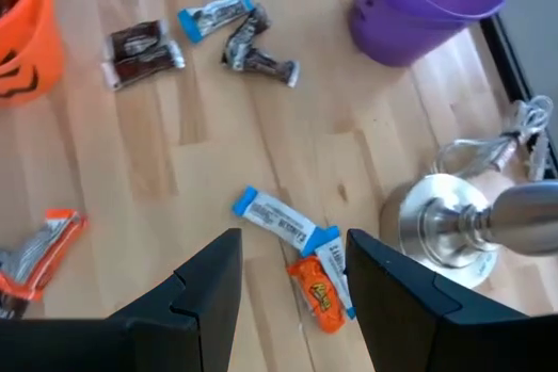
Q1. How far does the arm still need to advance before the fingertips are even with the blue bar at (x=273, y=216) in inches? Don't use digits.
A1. nine inches

